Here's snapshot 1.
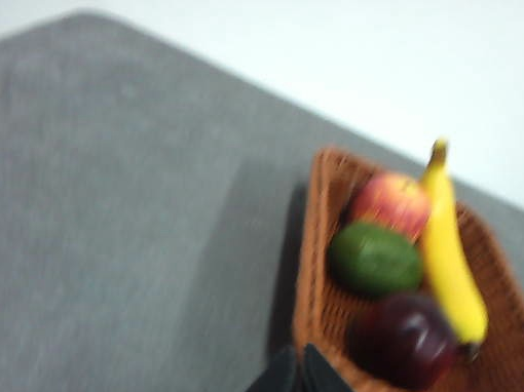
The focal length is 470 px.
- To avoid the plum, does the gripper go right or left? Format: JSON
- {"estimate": "left"}
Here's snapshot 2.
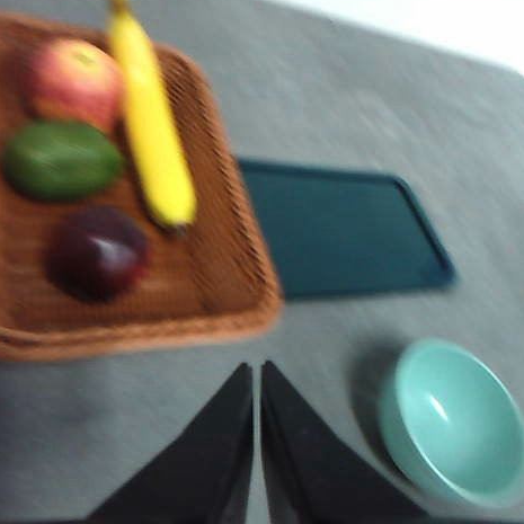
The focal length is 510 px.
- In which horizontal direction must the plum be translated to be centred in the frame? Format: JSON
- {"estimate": "right"}
